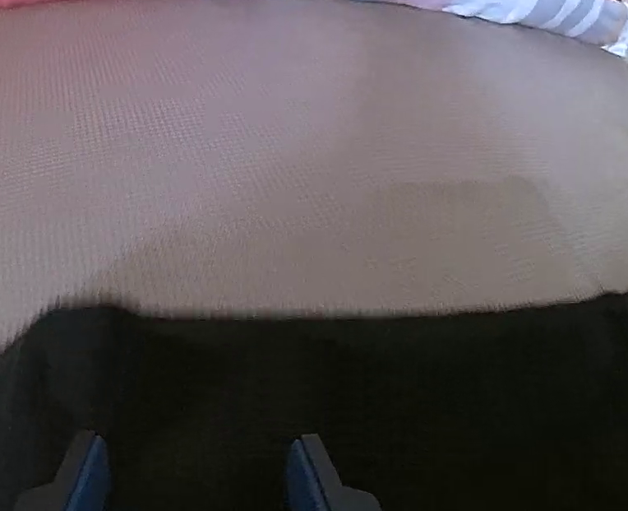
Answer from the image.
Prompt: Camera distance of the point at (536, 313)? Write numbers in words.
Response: Twenty-one centimetres

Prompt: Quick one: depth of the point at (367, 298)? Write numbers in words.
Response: Nineteen centimetres

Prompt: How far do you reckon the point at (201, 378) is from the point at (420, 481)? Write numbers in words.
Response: Seven centimetres

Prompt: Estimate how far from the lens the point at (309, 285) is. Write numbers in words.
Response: Nineteen centimetres

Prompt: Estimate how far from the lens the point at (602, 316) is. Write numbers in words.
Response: Twenty-two centimetres

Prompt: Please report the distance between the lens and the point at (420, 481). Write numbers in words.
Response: Fourteen centimetres

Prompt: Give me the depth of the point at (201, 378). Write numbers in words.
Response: Fourteen centimetres

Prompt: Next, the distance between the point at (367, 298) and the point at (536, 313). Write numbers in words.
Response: Eight centimetres

